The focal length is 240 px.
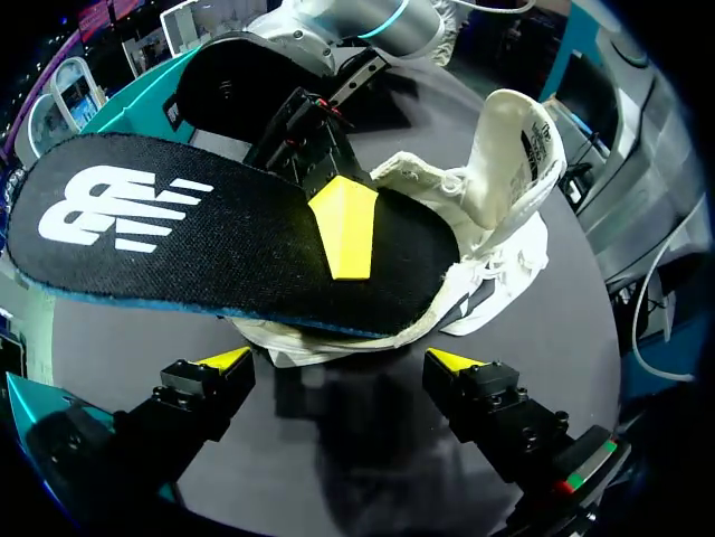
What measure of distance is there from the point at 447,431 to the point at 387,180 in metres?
0.198

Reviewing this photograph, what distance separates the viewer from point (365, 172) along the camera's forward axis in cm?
10.0

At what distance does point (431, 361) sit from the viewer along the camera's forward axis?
0.099 m

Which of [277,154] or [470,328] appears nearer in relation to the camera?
[277,154]

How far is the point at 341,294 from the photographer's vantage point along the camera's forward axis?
0.089 m

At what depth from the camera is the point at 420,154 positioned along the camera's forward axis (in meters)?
0.277

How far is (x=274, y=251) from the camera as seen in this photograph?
76 mm

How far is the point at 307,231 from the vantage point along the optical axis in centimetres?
8.9

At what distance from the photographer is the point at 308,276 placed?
8.2 cm

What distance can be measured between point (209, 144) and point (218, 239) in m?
0.345

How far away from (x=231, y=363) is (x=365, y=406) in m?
0.122

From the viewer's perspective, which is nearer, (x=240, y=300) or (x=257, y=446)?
(x=240, y=300)

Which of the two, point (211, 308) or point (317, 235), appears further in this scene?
point (317, 235)

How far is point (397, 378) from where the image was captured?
0.172m

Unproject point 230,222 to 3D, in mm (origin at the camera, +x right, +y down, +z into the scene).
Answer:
(-37, -14, 67)

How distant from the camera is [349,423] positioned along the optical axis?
0.157 meters

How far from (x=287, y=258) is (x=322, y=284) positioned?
0.052 feet

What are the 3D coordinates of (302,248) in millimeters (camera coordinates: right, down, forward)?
(-17, -7, 84)

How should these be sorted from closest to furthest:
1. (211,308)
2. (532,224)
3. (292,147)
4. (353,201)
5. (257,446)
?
(211,308) → (353,201) → (292,147) → (257,446) → (532,224)

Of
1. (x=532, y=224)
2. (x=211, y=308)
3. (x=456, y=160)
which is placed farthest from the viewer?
(x=456, y=160)

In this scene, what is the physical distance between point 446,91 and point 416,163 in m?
0.469

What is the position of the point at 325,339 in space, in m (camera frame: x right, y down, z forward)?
(-0.012, 0.035, 0.112)

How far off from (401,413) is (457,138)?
1.213 ft
